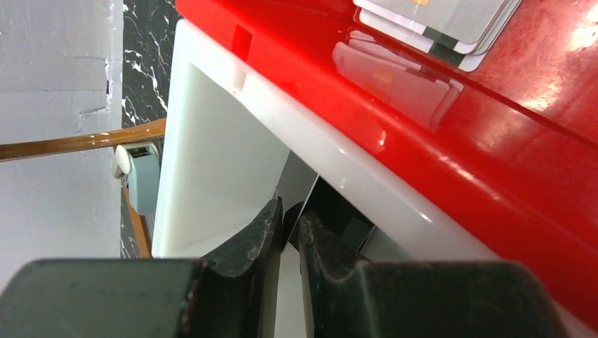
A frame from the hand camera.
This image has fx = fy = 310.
depth to the surface at x=269, y=24: 0.075 m
closer to camera (the surface at x=527, y=20 vs the surface at x=88, y=211): the surface at x=527, y=20
the surface at x=337, y=70 distance from lens: 0.063 m
the surface at x=449, y=83 depth value: 0.100 m
spatial distance the surface at x=527, y=20 to the surface at x=212, y=224: 0.154 m
camera range to the surface at x=597, y=139: 0.090 m
depth to the surface at x=212, y=224: 0.161 m
